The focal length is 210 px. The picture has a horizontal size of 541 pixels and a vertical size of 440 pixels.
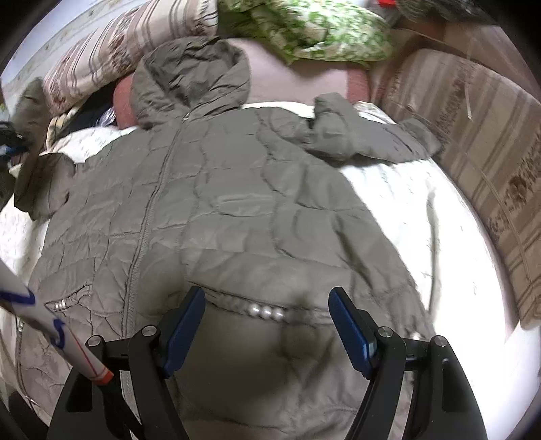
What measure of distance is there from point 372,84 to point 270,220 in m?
0.636

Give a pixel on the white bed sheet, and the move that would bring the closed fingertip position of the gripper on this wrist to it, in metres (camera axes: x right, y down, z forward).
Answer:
[423, 203], offset (0.265, -0.088, 0.151)

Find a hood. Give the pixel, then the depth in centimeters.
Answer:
[189,78], 38.1 centimeters

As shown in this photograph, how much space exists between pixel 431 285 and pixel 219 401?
0.830ft

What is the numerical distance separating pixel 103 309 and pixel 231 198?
189mm

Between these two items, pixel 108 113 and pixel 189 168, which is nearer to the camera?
pixel 189 168

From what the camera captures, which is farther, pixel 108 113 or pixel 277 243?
pixel 108 113

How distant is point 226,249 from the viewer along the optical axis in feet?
0.628

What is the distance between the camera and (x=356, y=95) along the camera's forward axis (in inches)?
19.61

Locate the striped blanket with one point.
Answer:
(473, 135)

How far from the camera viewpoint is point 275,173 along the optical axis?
0.268m

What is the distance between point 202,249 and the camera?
19.2 cm

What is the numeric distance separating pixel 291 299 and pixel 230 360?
0.220 feet

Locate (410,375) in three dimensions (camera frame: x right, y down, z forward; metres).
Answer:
(0.107, 0.106, 0.099)

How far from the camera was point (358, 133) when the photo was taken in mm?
269

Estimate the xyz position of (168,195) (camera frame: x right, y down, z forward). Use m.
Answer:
(-0.129, -0.050, 0.247)

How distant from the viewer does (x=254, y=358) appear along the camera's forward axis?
134 mm

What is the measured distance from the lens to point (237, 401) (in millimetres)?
112

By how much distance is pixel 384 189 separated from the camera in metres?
0.294

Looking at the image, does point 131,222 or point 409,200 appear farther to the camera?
point 409,200
